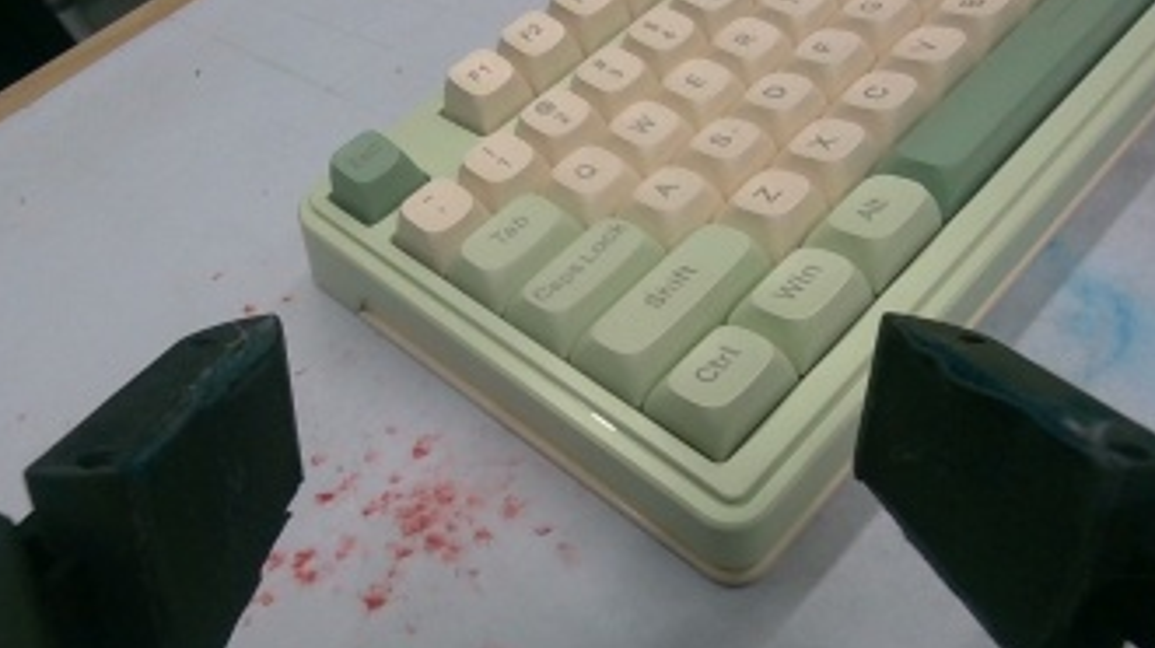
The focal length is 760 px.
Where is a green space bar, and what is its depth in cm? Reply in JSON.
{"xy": [950, 155], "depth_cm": 14.9}
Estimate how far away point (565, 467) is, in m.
0.16
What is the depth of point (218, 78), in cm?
31.7
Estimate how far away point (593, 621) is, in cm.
14.1
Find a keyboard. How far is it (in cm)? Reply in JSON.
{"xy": [715, 173], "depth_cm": 16.1}
